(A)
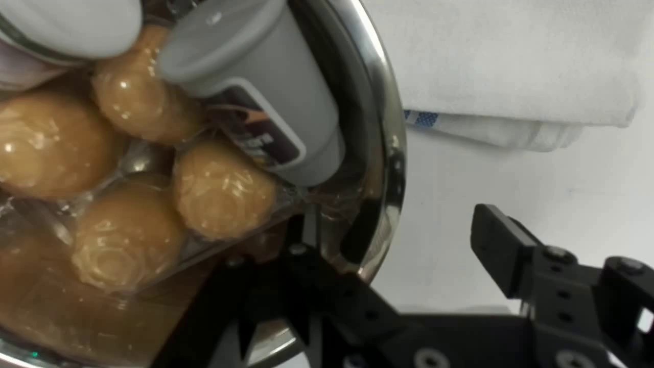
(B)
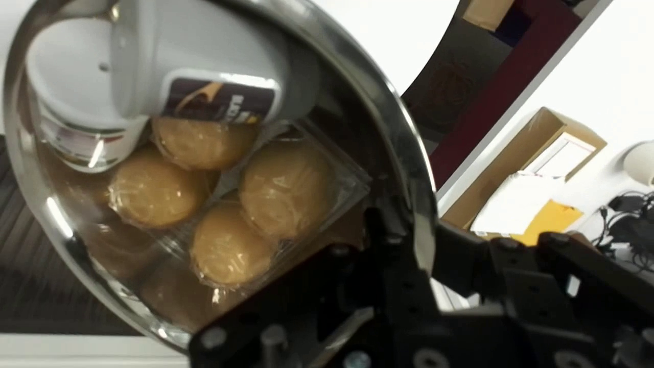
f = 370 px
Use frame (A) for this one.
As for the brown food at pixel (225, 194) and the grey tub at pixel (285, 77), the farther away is the brown food.
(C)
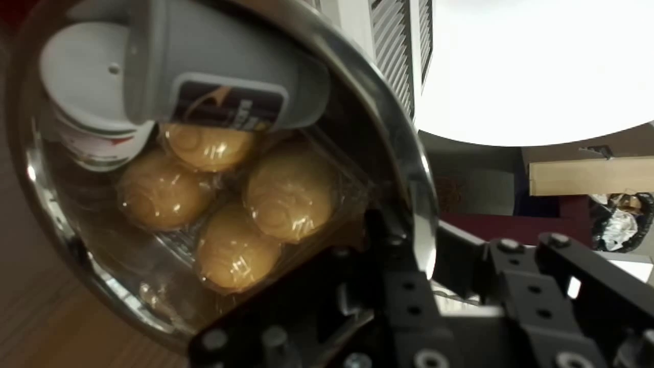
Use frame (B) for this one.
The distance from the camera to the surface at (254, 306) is 9 cm.
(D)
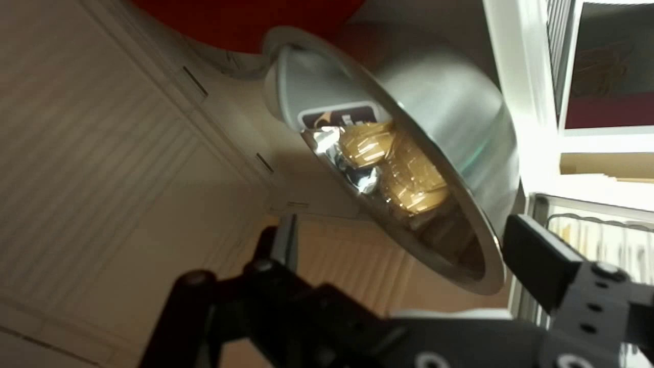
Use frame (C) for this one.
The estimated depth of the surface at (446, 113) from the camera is 76 cm.
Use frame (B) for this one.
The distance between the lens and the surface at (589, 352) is 7 cm.
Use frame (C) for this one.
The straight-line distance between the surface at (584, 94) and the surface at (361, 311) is 74 cm.
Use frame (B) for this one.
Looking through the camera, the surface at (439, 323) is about 8 cm away.
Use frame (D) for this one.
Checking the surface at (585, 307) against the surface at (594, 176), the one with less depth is the surface at (585, 307).
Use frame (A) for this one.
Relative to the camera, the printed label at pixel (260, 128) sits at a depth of 11 cm.
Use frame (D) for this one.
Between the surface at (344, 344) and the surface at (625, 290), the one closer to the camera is the surface at (344, 344).
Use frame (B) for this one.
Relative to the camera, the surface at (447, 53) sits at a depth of 167 cm.
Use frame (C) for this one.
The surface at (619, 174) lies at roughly 109 cm from the camera.
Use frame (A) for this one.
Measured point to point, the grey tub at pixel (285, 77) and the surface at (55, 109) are 8 cm apart.
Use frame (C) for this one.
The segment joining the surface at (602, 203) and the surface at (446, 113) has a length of 73 cm.
